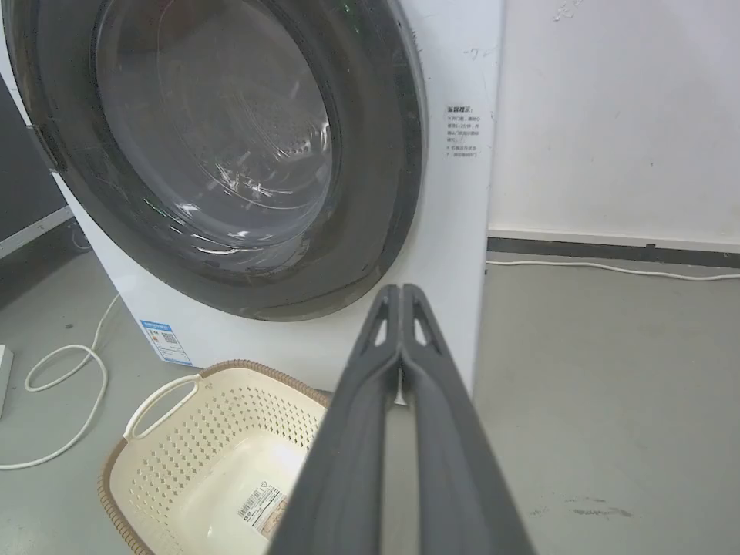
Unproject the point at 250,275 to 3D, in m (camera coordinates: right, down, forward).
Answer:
(-0.150, -0.003, 0.482)

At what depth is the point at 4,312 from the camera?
107.5 cm

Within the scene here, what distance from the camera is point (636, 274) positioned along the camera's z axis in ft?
2.87

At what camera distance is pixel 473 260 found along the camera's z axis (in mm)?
425

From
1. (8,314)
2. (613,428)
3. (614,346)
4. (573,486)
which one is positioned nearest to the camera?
(573,486)

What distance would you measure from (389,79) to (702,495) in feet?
2.20

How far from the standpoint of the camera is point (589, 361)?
2.271ft

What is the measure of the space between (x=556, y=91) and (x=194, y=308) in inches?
32.46

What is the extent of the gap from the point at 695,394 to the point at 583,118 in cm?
57.9

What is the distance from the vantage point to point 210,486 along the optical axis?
1.918 feet

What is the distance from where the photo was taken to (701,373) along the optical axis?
636 millimetres

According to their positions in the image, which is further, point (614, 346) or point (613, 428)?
point (614, 346)

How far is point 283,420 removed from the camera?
0.61 m

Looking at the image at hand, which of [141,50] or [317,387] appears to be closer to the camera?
[141,50]

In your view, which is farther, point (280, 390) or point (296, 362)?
point (296, 362)

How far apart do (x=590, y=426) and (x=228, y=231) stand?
25.02 inches

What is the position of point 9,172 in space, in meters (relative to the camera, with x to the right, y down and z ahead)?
(-0.965, -0.282, 1.014)

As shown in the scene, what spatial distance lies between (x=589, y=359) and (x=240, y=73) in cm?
73.3

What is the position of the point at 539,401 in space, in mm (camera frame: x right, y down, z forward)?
(294, 217, 643)

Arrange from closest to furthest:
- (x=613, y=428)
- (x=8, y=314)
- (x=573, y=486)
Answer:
(x=573, y=486)
(x=613, y=428)
(x=8, y=314)

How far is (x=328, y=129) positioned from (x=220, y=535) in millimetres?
552

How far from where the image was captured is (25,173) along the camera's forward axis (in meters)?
1.05

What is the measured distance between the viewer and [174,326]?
691 mm
